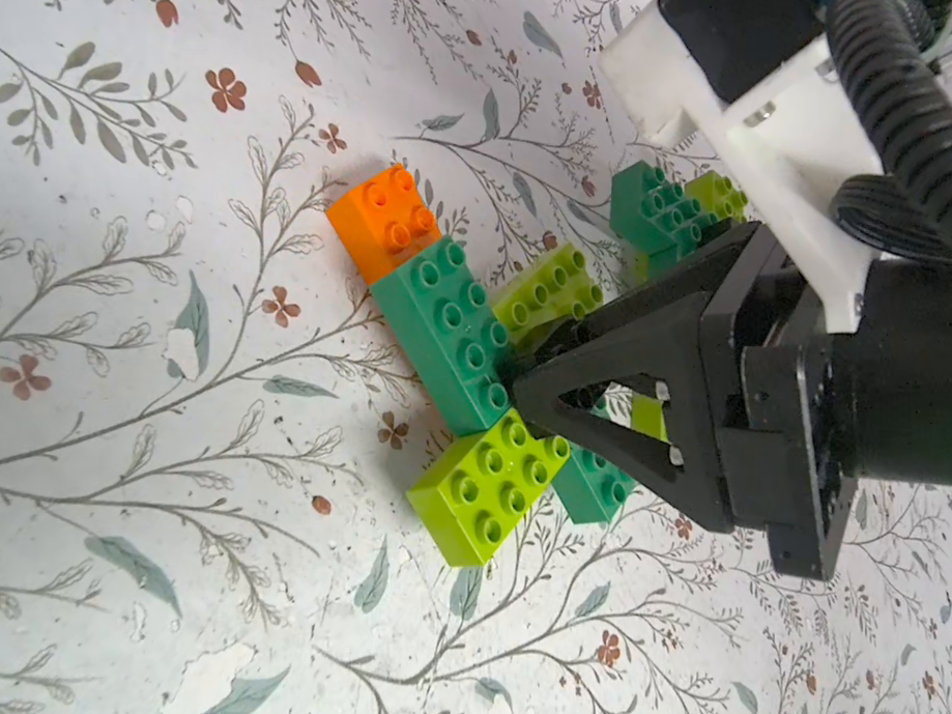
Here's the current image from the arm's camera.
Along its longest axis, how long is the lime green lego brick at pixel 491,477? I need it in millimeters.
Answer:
About 50 millimeters.
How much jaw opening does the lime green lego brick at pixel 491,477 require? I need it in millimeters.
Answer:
About 34 millimeters.
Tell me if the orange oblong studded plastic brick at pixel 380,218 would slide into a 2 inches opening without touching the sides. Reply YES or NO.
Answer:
YES.
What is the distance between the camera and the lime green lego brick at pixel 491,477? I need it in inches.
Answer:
About 9.3 inches.
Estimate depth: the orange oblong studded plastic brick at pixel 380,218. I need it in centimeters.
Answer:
About 24.7 centimeters.
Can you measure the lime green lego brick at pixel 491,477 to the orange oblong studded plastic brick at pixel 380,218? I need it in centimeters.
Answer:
About 9.4 centimeters.
